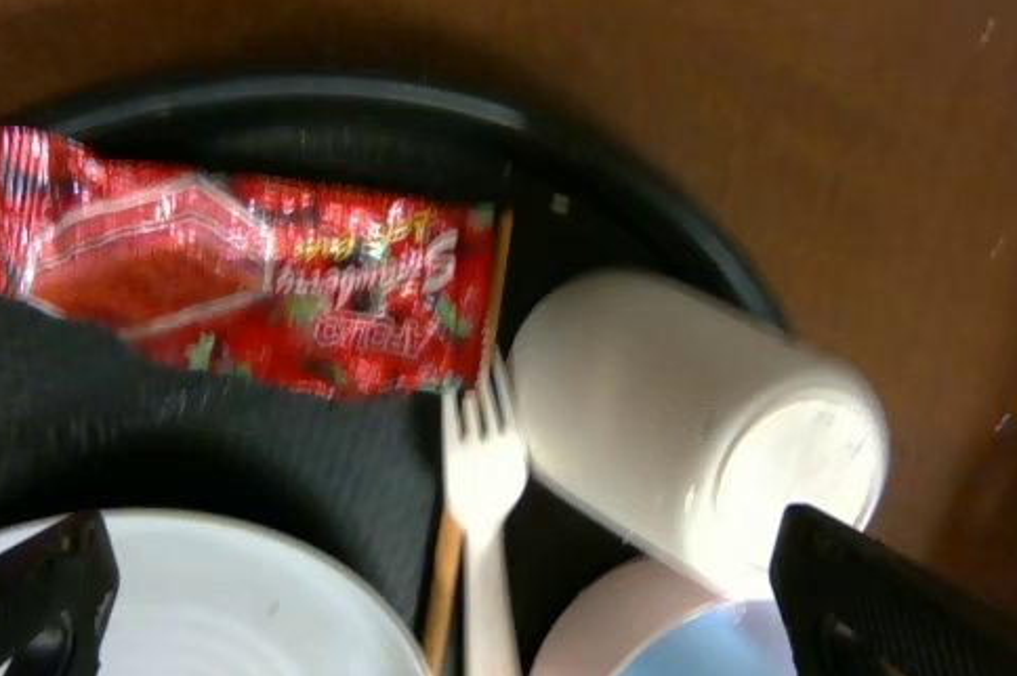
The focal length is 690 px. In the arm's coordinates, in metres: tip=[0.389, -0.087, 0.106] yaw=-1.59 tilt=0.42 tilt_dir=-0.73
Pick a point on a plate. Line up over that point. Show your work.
Plate: at (219, 597)
Going straight down, the gripper lands at: (346, 375)
Error right in the image ≈ -0.037 m
Error up in the image ≈ -0.066 m
Image right, in the arm's axes = (cos(yaw), sin(yaw)) = (cos(-1.59), sin(-1.59)) = (-0.019, -1.000)
Image up, in the arm's axes = (-sin(yaw), cos(yaw)) = (1.000, -0.019)
Move = error right · image right + error up · image up = -0.037 · (-0.019, -1.000) + (-0.066) · (1.000, -0.019) = (-0.065, 0.038) m
Target = tip + move = (0.389, -0.087) + (-0.065, 0.038) = (0.324, -0.049) m
Distance to move = √((-0.065)² + 0.038²) = 0.075 m
Lined up before moving (within 0.02 m)? 0.075 ≥ 0.02, so no
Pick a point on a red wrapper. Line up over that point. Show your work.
Red wrapper: at (248, 282)
Going straight down, the gripper lands at: (346, 375)
Error right in the image ≈ -0.026 m
Error up in the image ≈ 0.027 m
Image right, in the arm's axes = (cos(yaw), sin(yaw)) = (cos(-1.59), sin(-1.59)) = (-0.019, -1.000)
Image up, in the arm's axes = (-sin(yaw), cos(yaw)) = (1.000, -0.019)
Move = error right · image right + error up · image up = -0.026 · (-0.019, -1.000) + 0.027 · (1.000, -0.019) = (0.027, 0.025) m
Target = tip + move = (0.389, -0.087) + (0.027, 0.025) = (0.416, -0.062) m
Distance to move = √(0.027² + 0.025²) = 0.037 m
Lined up before moving (within 0.02 m)? 0.037 ≥ 0.02, so no
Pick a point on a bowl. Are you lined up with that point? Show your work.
Bowl: at (616, 628)
Going straight down, the gripper lands at: (346, 375)
Error right in the image ≈ 0.078 m
Error up in the image ≈ -0.080 m
Image right, in the arm's axes = (cos(yaw), sin(yaw)) = (cos(-1.59), sin(-1.59)) = (-0.019, -1.000)
Image up, in the arm's axes = (-sin(yaw), cos(yaw)) = (1.000, -0.019)
Move = error right · image right + error up · image up = 0.078 · (-0.019, -1.000) + (-0.080) · (1.000, -0.019) = (-0.081, -0.076) m
Target = tip + move = (0.389, -0.087) + (-0.081, -0.076) = (0.308, -0.163) m
Distance to move = √((-0.081)² + (-0.076)²) = 0.111 m
Lined up (within 0.02 m)? 0.111 ≥ 0.02, so no
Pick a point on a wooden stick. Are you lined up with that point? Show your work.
Wooden stick: at (448, 557)
Going straight down, the gripper lands at: (346, 375)
Error right in the image ≈ 0.033 m
Error up in the image ≈ -0.064 m
Image right, in the arm's axes = (cos(yaw), sin(yaw)) = (cos(-1.59), sin(-1.59)) = (-0.019, -1.000)
Image up, in the arm's axes = (-sin(yaw), cos(yaw)) = (1.000, -0.019)
Move = error right · image right + error up · image up = 0.033 · (-0.019, -1.000) + (-0.064) · (1.000, -0.019) = (-0.065, -0.032) m
Target = tip + move = (0.389, -0.087) + (-0.065, -0.032) = (0.324, -0.119) m
Distance to move = √((-0.065)² + (-0.032)²) = 0.072 m
Lined up (within 0.02 m)? 0.072 ≥ 0.02, so no
